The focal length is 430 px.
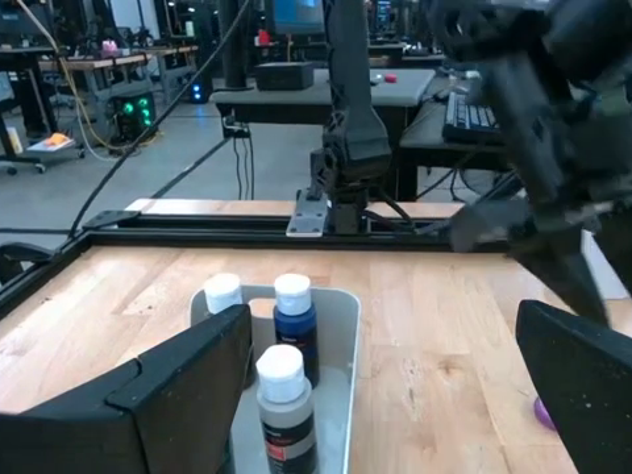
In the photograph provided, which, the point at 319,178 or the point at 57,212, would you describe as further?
the point at 57,212

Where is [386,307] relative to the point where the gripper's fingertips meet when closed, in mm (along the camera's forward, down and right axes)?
(352, 57, 60)

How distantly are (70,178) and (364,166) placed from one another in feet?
12.202

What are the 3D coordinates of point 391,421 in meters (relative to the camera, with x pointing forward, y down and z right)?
(0.326, 0.144, 0.059)

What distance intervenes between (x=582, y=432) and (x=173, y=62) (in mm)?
6404

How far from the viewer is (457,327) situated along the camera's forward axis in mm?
424

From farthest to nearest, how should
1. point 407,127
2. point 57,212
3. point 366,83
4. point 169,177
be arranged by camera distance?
point 169,177 > point 57,212 > point 407,127 > point 366,83

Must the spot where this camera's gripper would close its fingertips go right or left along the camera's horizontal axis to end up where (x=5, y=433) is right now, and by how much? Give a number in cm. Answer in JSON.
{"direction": "left", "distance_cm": 4.6}

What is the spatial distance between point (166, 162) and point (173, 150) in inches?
15.00

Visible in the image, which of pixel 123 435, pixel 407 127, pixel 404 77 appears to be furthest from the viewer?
pixel 404 77

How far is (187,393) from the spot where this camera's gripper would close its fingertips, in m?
0.052

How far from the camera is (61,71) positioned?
3.967 meters

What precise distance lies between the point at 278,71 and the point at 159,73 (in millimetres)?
5119

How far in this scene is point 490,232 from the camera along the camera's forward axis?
265 millimetres

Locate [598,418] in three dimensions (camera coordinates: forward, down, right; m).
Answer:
(0.073, 0.033, 0.051)

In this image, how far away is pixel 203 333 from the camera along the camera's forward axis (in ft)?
0.287

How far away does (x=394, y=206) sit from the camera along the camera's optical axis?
0.619 meters

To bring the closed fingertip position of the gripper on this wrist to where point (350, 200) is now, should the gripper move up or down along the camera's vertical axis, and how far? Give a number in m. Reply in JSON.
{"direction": "up", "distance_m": 0.069}

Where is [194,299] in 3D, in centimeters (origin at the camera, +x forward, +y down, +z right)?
(35.0, 5.1, -9.8)

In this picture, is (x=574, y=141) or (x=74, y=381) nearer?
(x=574, y=141)

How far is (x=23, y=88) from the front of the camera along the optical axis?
12.930 ft

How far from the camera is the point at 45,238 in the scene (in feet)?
8.555

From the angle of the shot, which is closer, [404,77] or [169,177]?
[404,77]

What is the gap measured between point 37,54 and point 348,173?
419.1 centimetres

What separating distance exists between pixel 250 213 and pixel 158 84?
5538 mm

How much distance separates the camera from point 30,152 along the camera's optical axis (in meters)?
3.757

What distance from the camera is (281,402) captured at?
0.245 metres
